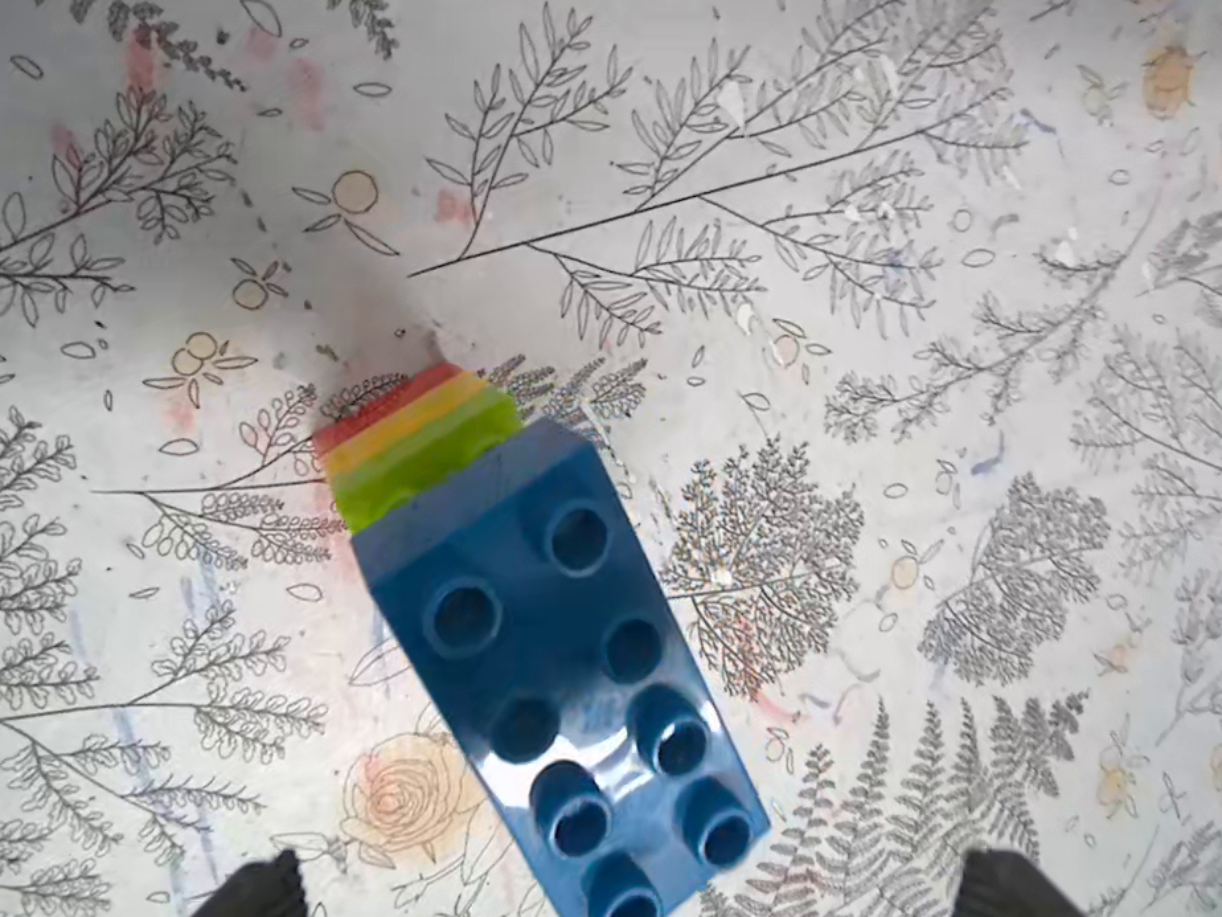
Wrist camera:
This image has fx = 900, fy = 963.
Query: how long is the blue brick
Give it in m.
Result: 0.062
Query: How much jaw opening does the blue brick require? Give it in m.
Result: 0.029
